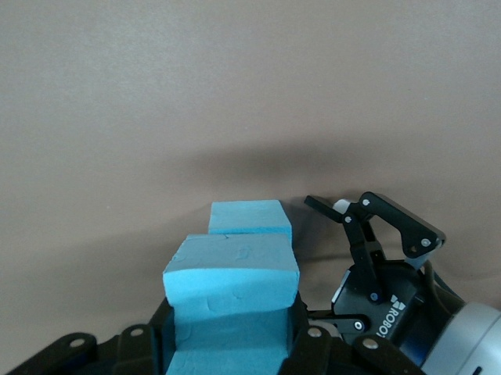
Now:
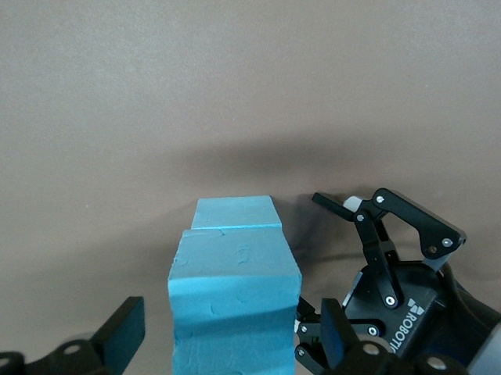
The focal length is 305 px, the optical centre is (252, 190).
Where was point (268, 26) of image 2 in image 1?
[280, 43]
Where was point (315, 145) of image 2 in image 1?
[320, 153]
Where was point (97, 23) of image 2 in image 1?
[122, 39]
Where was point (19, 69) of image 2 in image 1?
[49, 81]
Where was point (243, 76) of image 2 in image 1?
[256, 88]
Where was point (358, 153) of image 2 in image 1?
[359, 160]
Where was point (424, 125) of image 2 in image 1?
[421, 135]
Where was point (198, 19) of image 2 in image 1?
[215, 36]
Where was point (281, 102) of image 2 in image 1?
[290, 113]
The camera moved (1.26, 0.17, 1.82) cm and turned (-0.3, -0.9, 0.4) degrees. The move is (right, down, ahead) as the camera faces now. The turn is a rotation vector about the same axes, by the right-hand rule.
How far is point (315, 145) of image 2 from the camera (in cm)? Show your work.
In image 1: (320, 153)
Lens distortion: small
Corrected for the turn = (320, 153) rotated by (0.3, 0.9, -0.4) degrees = (325, 151)
Shift in x = 325 − 315 = 10 px
Pixels from centre = 325 − 252 = 73 px
Depth = (focal length × move right − pixels from centre × move ahead) ÷ shift = (305 × 1.26 − 73 × 1.82) ÷ 10 = (384.3 − 132.86) ÷ 10 = 251.44 ÷ 10 = 25.1 cm
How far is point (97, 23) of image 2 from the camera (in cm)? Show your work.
In image 1: (122, 39)
Lens distortion: small
Corrected for the turn = (122, 39) rotated by (0.3, 0.9, -0.4) degrees = (126, 39)
Shift in x = 126 − 97 = 29 px
Pixels from centre = 126 − 252 = -126 px
Depth = (focal length × move right − pixels from centre × move ahead) ÷ shift = (305 × 1.26 − (-126) × 1.82) ÷ 29 = (384.3 − (-229.32)) ÷ 29 = 613.62 ÷ 29 = 21.2 cm
